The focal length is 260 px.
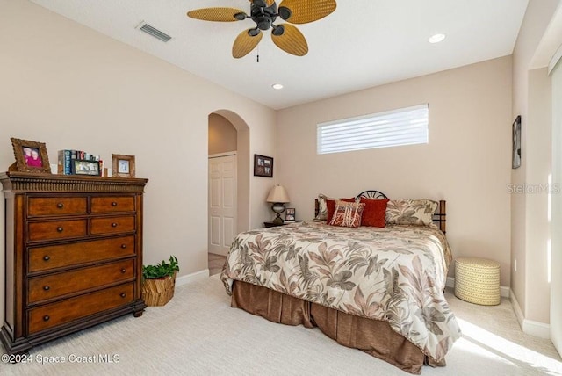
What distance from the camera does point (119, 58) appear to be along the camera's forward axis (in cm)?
285

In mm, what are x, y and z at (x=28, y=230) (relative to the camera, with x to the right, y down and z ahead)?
(-1801, 304, 1886)

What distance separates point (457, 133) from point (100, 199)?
13.2 ft

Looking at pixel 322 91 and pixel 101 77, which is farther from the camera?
pixel 322 91

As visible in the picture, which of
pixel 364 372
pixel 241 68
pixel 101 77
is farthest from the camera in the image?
pixel 241 68

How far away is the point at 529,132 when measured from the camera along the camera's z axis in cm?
220

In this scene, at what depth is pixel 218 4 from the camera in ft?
7.42

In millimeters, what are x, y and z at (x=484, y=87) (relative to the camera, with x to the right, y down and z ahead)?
(2451, -1212, 3188)

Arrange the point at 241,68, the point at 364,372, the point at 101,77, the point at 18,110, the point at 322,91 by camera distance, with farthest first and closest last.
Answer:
the point at 322,91, the point at 241,68, the point at 101,77, the point at 18,110, the point at 364,372

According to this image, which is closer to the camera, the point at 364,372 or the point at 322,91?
the point at 364,372

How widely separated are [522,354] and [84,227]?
3.49m

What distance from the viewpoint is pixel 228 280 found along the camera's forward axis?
2.72 meters

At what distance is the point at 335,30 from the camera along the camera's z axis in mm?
2594

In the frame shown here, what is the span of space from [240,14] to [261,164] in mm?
2905

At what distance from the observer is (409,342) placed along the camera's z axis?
5.77ft

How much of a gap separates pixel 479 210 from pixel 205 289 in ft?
11.4

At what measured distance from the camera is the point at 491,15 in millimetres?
2381

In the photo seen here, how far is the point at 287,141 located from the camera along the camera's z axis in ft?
16.3

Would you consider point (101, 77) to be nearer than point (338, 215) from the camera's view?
Yes

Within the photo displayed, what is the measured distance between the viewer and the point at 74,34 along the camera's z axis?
2510mm

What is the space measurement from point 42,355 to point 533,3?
4588 mm

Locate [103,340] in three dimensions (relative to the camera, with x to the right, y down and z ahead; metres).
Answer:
(-1.42, 1.22, 2.11)

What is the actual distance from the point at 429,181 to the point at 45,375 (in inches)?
164
